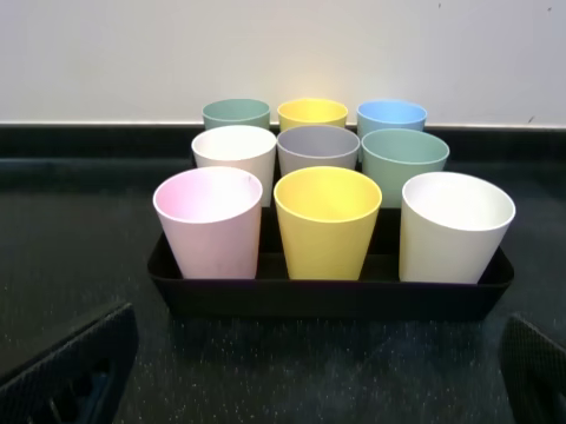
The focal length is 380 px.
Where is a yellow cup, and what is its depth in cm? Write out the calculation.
Location: (328, 198)
Edges: (325, 278), (328, 166)
Apparent size = √((328 − 325)² + (278 − 166)²) = 112 px
Real size ≈ 8.3 cm
Distance = focal length × real size ÷ apparent size = 380 × 8.3 ÷ 112 = 28.2 cm
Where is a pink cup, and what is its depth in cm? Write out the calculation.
Location: (205, 200)
Edges: (208, 167), (208, 277)
Apparent size = 277 − 167 = 110 px
Real size ≈ 8.0 cm
Distance = focal length × real size ÷ apparent size = 380 × 8.0 ÷ 110 = 27.6 cm
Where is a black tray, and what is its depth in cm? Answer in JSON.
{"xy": [381, 298], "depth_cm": 26.3}
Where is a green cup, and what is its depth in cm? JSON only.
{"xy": [234, 106], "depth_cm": 42.6}
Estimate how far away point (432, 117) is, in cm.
47.7
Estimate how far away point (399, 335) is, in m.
0.273
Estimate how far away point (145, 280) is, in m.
0.317
